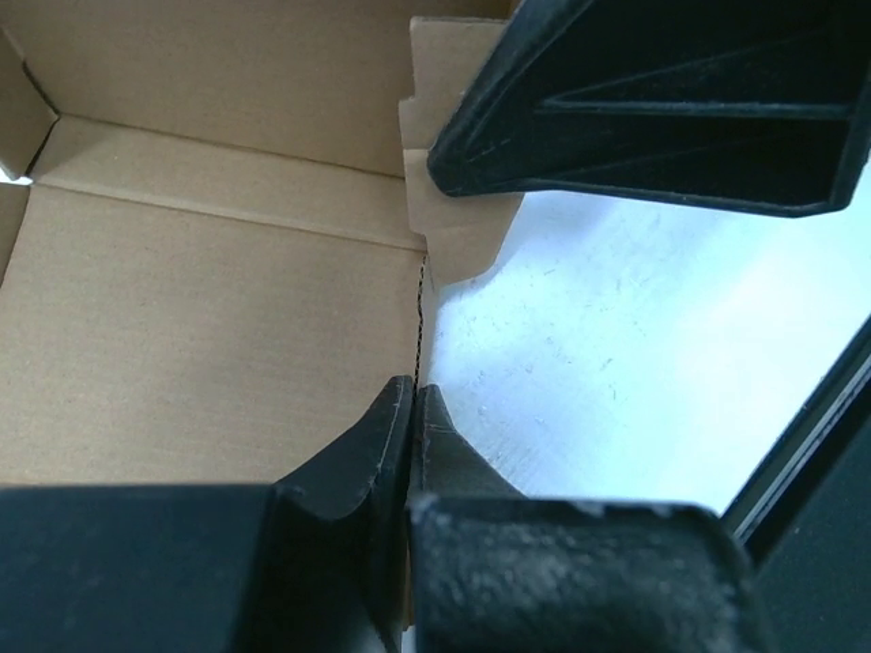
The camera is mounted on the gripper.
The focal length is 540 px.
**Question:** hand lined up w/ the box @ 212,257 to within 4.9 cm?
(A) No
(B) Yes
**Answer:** A

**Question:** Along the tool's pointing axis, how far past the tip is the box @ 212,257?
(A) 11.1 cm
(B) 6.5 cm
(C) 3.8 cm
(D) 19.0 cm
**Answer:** C

